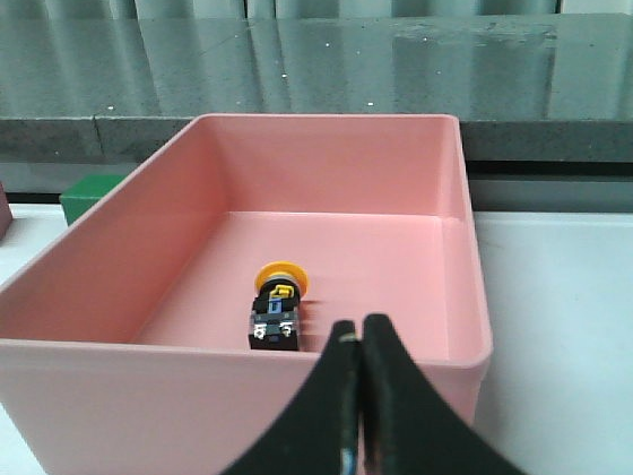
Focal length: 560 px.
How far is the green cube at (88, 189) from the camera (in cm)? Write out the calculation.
Actual size ≈ 5.2 cm
Edges: (63, 211), (107, 174)
Size in the image = √((107 - 63)² + (211 - 174)²) = 57 px
Depth = focal length · actual size / size in the image = 560 · 5.2 / 57 = 51.1 cm
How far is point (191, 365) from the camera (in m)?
0.236
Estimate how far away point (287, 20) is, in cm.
103.7
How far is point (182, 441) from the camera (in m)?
0.263
